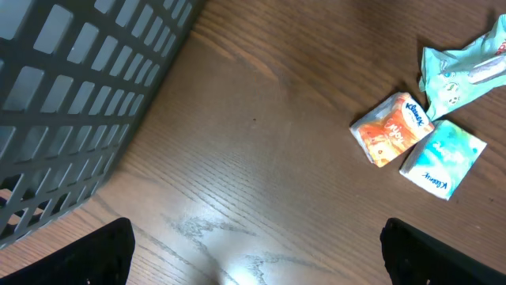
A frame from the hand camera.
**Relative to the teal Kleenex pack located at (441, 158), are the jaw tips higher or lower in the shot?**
lower

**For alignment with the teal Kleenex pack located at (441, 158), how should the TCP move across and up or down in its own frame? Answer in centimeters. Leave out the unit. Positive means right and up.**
[+20.0, -6.2]

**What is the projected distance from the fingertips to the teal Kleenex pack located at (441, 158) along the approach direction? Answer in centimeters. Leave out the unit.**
16.7

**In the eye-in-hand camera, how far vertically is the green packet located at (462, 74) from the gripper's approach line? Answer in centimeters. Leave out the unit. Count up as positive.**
+2.1

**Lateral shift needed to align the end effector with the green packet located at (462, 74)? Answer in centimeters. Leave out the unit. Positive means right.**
+21.5

